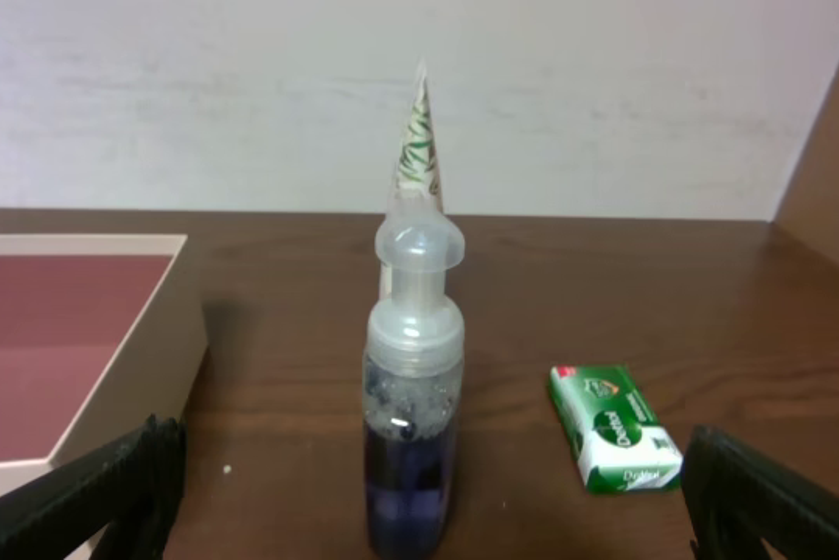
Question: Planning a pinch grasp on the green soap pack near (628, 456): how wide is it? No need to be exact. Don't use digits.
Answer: Five centimetres.

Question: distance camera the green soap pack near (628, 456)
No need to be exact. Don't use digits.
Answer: Twenty-eight centimetres.

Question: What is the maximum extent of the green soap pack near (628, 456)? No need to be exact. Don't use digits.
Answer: Nine centimetres.

